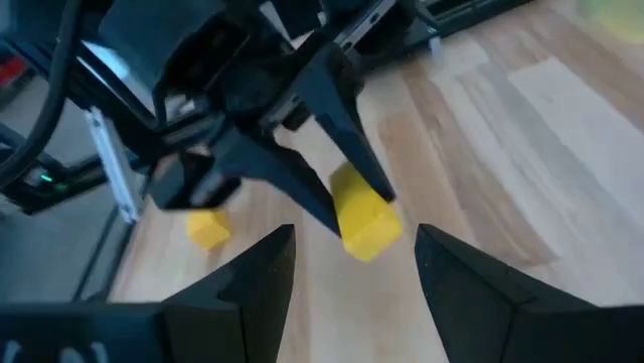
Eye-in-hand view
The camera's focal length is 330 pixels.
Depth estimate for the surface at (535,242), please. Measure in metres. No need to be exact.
0.21 metres
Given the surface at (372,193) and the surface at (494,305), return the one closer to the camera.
the surface at (494,305)
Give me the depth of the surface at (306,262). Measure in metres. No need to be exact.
0.27 metres
